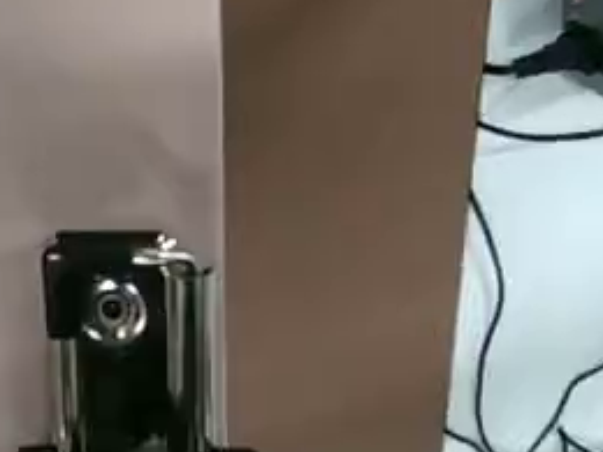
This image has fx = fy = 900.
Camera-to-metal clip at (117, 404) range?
14.2 cm

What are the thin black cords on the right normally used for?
Carrying power or signals

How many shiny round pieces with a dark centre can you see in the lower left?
Just one

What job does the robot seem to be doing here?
It isn't clear from this view, since nothing is plainly being moved or worked on.

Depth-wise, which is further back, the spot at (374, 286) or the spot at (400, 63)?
the spot at (374, 286)

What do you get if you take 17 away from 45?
Taking 17 away from 45 leaves 28.

